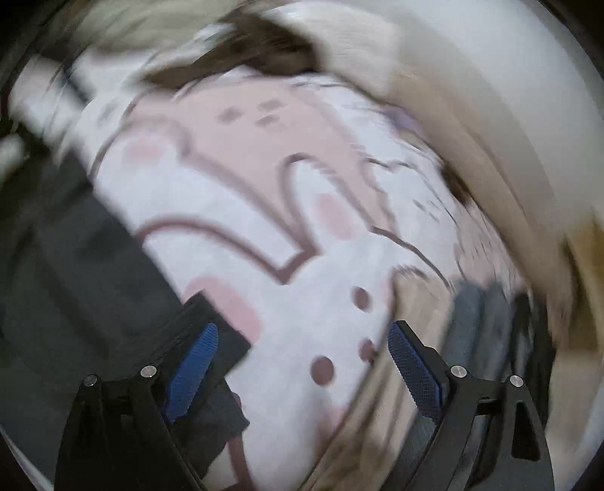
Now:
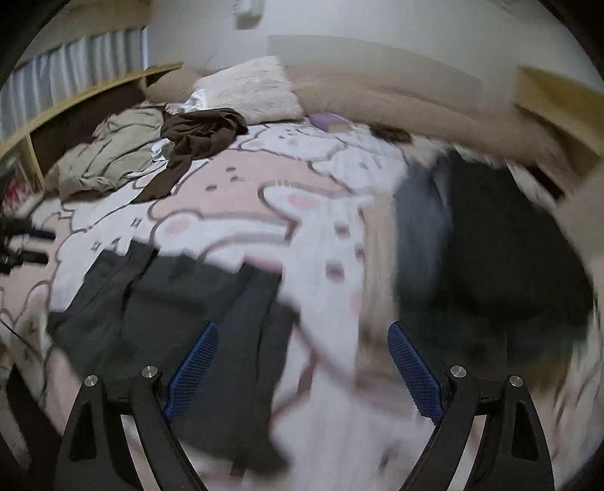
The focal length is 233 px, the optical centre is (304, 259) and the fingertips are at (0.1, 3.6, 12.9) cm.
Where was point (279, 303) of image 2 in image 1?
[228, 388]
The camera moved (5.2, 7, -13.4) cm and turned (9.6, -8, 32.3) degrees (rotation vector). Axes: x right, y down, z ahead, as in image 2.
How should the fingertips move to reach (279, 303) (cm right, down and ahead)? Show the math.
Match in image 1: (228, 388)
Lens distortion: too large to triangulate
Depth ≈ 24.9 cm
Right of the camera = (x - centre x) × depth / focal length = (279 - 304) × 24.9 / 233 = -2.7 cm
Down from the camera = (y - centre y) × depth / focal length = (303 - 259) × 24.9 / 233 = 4.7 cm
Offset = (right, down, depth) - fingertips = (-2.7, 4.7, 24.9) - (0.1, 3.6, 12.9) = (-2.8, 1.1, 12.0) cm
Between the fingers? no
